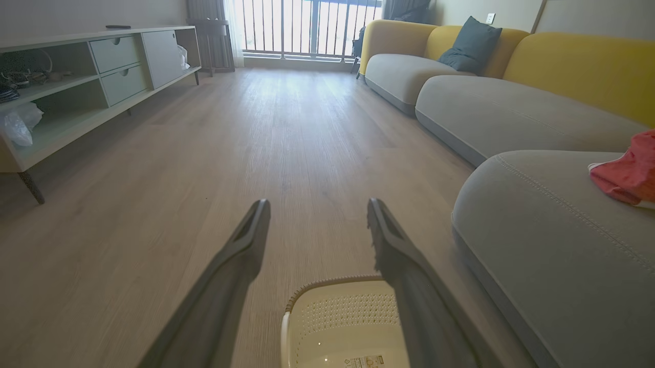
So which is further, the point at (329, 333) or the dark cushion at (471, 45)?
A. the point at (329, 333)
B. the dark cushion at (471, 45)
B

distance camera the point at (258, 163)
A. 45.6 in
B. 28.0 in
A

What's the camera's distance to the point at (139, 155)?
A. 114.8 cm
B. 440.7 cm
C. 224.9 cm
A

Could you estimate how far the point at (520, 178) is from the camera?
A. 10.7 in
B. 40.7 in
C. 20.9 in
C

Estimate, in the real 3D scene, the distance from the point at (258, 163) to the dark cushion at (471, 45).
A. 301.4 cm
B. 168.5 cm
B

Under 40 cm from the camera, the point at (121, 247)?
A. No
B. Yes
A

